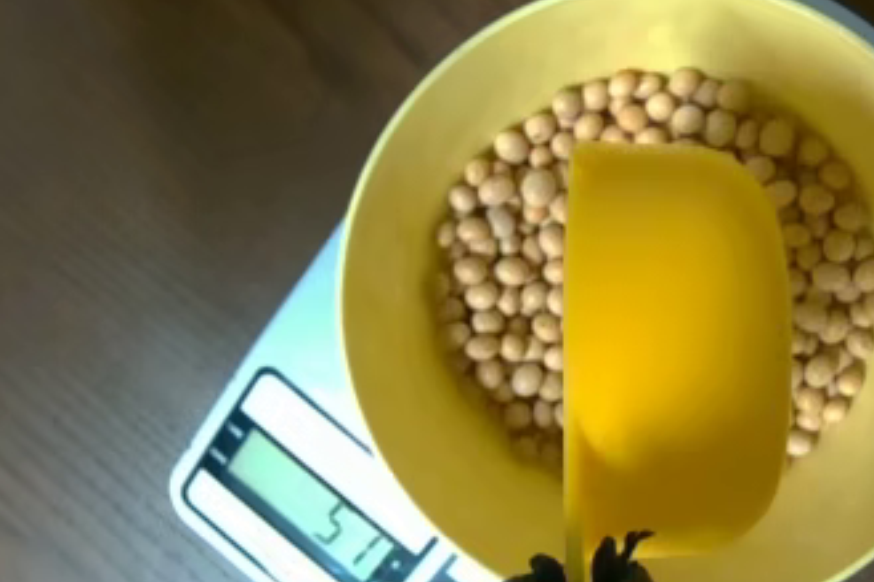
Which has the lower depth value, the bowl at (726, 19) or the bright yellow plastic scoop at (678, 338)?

bright yellow plastic scoop

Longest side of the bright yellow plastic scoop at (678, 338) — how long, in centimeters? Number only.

5.7

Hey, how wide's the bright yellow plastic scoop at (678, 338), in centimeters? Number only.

3.1

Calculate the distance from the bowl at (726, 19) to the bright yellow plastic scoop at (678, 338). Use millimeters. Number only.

73

